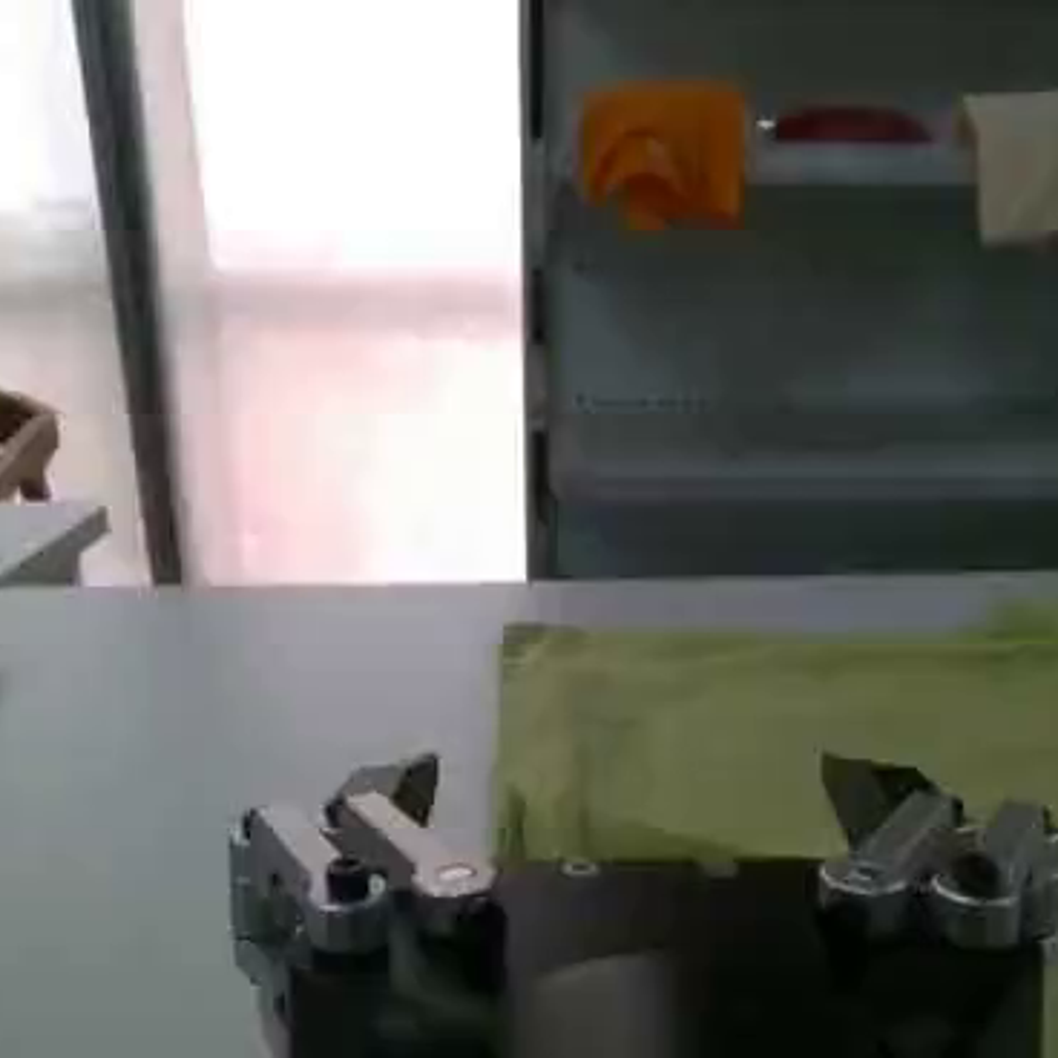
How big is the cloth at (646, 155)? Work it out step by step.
Actual size ≈ 17.6 cm
Opposite edges: (582, 155), (743, 155)
Size in pixels = 743 − 582 = 161 px
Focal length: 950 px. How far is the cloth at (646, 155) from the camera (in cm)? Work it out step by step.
Depth = focal length × actual size ÷ size in pixels = 950 × 17.6 ÷ 161 = 103.9 cm
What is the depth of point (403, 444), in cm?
170.0
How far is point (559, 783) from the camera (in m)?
0.373
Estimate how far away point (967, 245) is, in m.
1.434
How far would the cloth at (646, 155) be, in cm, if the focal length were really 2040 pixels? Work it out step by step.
Depth = focal length × actual size ÷ size in pixels = 2040 × 17.6 ÷ 161 = 223.0 cm
